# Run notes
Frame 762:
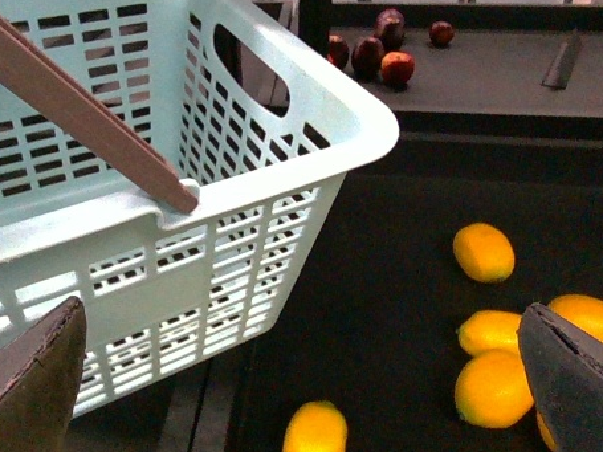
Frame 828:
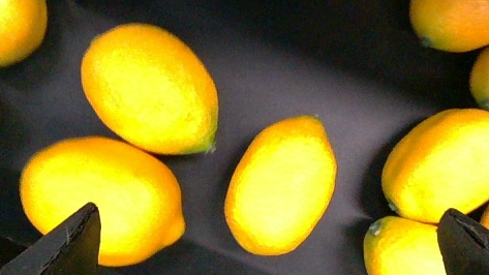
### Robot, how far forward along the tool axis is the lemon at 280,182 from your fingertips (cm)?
Approximately 9.2cm.

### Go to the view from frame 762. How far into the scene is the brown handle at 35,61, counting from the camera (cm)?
15.2cm from the camera.

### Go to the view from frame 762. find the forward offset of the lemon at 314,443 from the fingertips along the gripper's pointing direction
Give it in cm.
Close to 21.2cm.

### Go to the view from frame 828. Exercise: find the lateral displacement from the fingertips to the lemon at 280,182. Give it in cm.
Around 1.5cm right.

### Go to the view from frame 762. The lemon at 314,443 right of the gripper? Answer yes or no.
Yes

